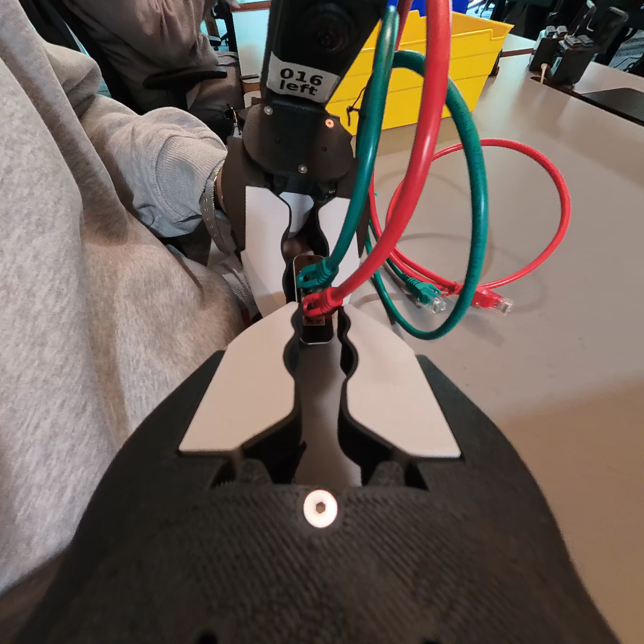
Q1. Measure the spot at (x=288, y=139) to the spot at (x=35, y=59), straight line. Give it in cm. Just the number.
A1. 17.9

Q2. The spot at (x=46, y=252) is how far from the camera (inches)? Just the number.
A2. 5.9

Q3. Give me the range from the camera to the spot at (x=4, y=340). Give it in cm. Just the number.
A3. 12.6

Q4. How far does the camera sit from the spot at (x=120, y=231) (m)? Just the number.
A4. 0.257

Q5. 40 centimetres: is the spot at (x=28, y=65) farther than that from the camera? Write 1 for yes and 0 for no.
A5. 0

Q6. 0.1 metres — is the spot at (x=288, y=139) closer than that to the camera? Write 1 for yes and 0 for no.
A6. 0

